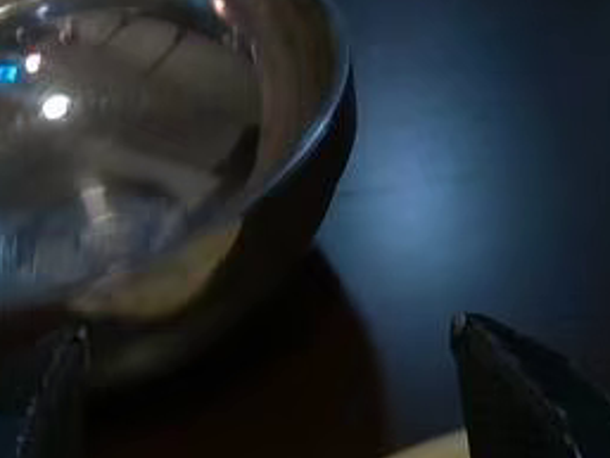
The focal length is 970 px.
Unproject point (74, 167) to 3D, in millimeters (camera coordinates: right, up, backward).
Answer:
(-66, 18, -274)

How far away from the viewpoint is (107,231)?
26.2 cm

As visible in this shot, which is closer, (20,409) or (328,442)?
(20,409)

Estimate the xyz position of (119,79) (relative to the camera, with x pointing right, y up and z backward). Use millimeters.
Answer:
(-55, 44, -285)

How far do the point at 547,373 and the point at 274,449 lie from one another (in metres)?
0.15

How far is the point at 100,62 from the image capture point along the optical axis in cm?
28.7

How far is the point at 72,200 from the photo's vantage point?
26.8cm

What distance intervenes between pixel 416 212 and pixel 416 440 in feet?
0.26

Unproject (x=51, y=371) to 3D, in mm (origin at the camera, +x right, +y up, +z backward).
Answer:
(-25, -14, -95)

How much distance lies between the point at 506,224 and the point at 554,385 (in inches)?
7.45

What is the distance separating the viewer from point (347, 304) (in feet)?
0.87

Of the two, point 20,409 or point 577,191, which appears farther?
point 577,191

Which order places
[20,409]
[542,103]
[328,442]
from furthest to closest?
[542,103] > [328,442] > [20,409]

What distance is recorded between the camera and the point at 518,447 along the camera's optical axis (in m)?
0.10

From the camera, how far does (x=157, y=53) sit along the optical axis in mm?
285

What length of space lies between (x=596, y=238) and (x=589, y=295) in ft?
0.07

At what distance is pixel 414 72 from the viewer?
1.115ft

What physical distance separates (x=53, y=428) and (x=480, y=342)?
0.150ft

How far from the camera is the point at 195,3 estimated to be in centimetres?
28.5

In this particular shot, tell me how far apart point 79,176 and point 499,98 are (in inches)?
5.44

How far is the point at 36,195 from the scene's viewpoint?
0.877 ft

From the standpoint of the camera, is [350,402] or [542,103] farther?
[542,103]

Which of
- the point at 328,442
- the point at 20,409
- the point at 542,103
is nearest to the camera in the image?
the point at 20,409
